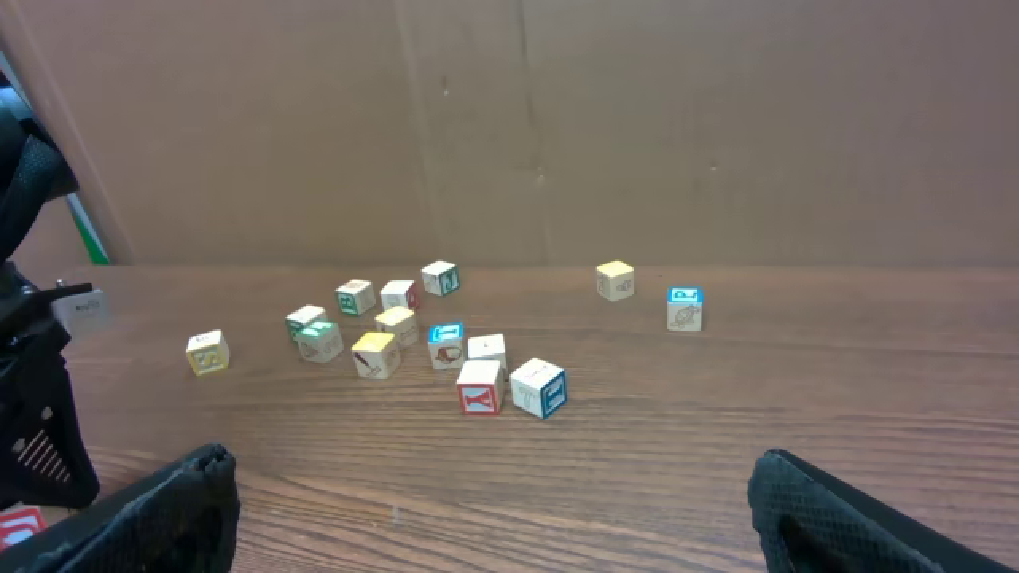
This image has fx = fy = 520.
teleop here, will the Y-printed cube at (x=538, y=376) fit between the pads at 80 mm open? (Y/N) Answer: Y
How long would a straight line from the green-faced cube at (x=440, y=276) to the Y-printed cube at (x=538, y=376) be in millimeters? Roughly is fine. Answer: 246 mm
Which of these two is further from the camera: the Y-printed cube at (x=538, y=376), the green-faced cube at (x=440, y=276)? Answer: The green-faced cube
